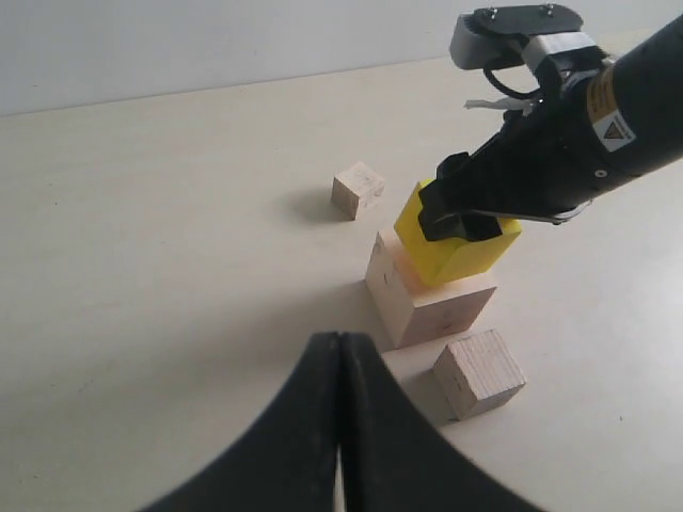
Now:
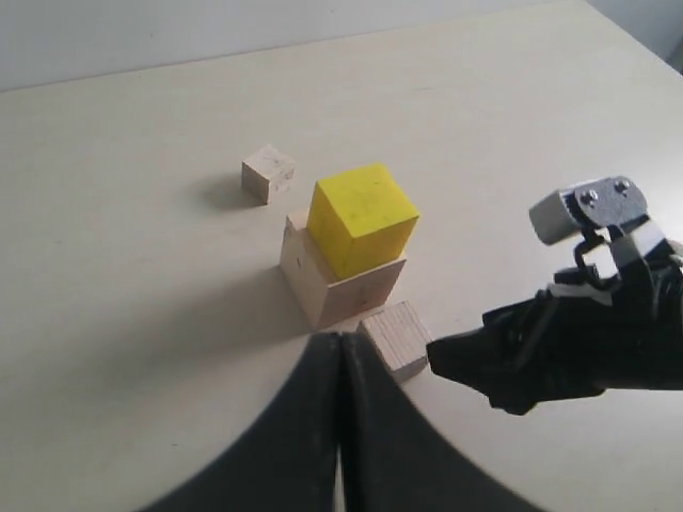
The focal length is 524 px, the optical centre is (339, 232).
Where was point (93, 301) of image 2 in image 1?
[189, 301]
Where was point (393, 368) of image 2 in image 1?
[479, 397]
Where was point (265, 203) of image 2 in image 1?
[353, 218]
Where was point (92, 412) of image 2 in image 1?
[182, 407]
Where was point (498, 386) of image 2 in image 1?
moved
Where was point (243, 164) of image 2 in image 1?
[335, 180]
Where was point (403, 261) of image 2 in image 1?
[494, 288]
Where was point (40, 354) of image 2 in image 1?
[139, 347]
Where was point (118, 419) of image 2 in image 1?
[206, 417]
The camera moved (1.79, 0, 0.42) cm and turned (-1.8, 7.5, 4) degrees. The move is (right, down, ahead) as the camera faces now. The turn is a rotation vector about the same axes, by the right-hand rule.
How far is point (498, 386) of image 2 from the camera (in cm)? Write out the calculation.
In image 1: it moved, so can't triangulate
Depth by eye ≈ 32.1 cm
